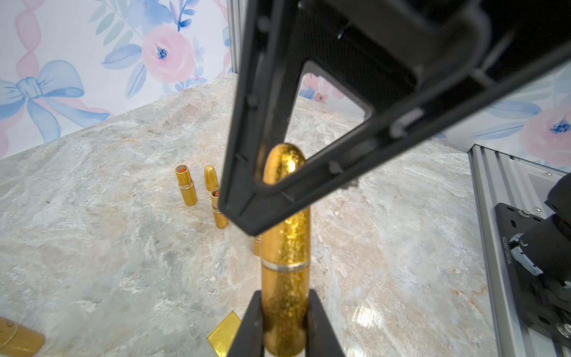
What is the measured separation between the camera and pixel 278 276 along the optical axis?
7.3 centimetres

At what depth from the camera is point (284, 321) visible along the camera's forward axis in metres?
0.072

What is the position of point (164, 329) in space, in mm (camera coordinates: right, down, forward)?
(-120, 140, 204)

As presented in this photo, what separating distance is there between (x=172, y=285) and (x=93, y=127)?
386mm

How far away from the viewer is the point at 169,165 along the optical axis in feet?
1.204

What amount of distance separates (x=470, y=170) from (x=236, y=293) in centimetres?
53.3

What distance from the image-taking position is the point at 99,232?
0.885 ft

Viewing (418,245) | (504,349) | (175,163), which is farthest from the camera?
(175,163)

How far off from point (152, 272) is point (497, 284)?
429mm

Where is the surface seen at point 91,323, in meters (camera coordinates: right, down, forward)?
(-0.191, 0.134, 0.202)

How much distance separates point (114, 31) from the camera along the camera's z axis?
421mm

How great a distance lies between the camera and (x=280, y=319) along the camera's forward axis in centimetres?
7.2

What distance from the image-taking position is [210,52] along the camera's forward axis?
618mm

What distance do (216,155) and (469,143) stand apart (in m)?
0.596

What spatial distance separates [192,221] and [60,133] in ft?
1.184

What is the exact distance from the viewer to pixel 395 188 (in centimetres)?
37.5

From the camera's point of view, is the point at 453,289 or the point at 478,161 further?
the point at 478,161

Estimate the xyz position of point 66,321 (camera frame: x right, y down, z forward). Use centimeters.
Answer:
(-21.5, 13.2, 20.2)

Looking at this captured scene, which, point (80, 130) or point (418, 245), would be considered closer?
point (418, 245)

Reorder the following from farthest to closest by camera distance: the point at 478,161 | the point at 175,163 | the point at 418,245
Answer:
the point at 478,161
the point at 175,163
the point at 418,245

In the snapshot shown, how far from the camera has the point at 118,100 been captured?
468 mm

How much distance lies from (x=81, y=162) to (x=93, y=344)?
0.936 feet

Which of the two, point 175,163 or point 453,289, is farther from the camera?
point 175,163
